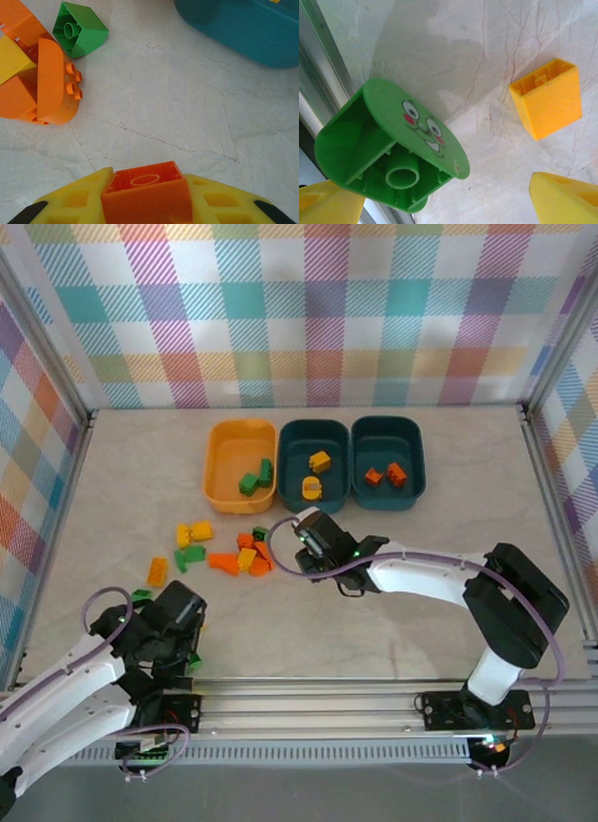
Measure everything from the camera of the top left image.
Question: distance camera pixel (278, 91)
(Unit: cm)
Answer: 16.5 centimeters

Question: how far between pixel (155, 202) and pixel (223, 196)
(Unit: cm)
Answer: 2.6 centimeters

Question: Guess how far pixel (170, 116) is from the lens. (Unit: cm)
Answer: 16.0 centimeters

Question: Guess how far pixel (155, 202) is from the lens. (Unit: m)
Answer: 0.061 meters

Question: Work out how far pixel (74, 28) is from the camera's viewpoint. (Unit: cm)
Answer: 15.1 centimeters

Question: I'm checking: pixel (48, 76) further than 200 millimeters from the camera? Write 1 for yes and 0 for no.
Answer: 0

